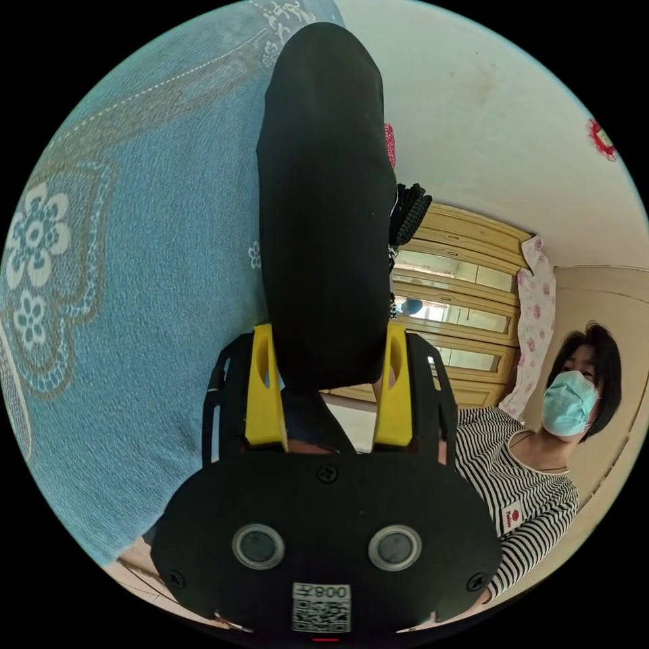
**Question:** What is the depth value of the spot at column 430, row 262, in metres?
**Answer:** 1.69 meters.

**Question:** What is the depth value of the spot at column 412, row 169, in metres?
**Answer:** 1.05 meters.

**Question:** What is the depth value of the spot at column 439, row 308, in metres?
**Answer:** 1.75 meters.

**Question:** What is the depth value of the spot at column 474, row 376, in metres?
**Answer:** 1.70 meters.

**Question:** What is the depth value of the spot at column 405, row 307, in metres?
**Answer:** 1.85 meters.

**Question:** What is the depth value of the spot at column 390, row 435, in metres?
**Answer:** 0.06 meters.

